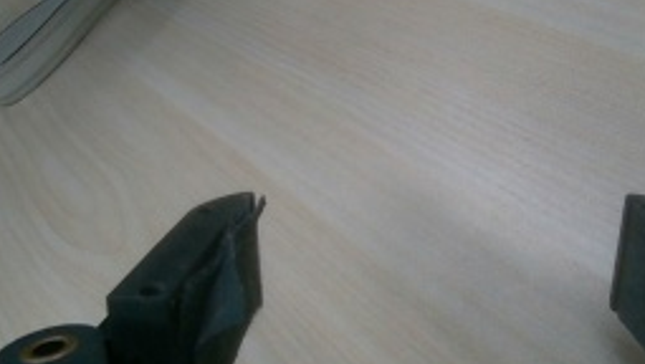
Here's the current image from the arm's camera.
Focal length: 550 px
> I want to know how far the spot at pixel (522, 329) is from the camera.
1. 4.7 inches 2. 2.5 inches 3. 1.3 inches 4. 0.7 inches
1
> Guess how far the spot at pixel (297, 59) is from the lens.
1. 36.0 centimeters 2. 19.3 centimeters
2
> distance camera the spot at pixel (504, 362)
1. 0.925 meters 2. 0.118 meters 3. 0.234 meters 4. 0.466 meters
2
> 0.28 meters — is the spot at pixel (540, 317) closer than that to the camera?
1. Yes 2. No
1
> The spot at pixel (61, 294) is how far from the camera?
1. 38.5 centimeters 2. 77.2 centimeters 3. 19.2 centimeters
3
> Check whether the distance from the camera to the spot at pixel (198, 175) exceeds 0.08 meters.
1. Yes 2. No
1
